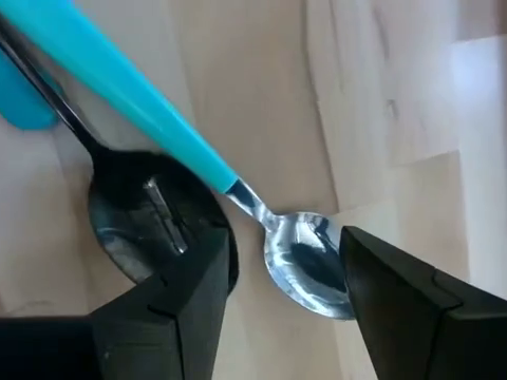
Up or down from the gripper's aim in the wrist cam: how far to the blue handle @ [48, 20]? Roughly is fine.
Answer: 7 cm up
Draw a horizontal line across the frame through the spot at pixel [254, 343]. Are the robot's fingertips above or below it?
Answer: Above
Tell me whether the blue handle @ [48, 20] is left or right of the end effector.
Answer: Left
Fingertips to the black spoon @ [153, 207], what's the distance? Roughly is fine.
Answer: 6 cm
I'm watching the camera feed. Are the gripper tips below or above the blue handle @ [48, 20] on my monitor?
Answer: Below
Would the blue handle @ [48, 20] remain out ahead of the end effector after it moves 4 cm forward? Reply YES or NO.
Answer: NO
